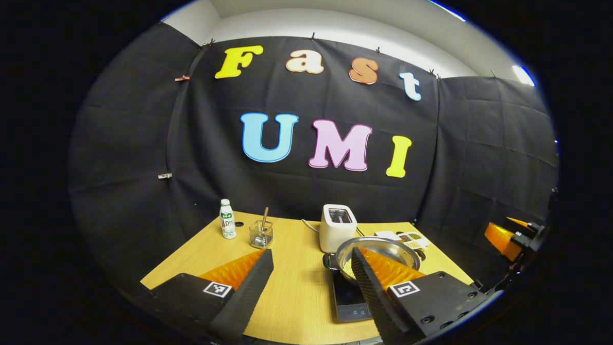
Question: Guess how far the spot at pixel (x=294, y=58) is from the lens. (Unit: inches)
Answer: 33.5 in.

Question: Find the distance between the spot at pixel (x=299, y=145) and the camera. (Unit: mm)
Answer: 957 mm.

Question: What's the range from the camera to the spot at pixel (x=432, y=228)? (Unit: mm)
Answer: 962 mm.

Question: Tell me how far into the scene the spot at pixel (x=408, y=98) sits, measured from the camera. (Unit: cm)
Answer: 93.2 cm.

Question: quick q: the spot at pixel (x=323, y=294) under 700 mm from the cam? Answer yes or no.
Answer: Yes.

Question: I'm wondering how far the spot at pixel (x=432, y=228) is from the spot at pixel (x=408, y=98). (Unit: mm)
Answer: 1157 mm.

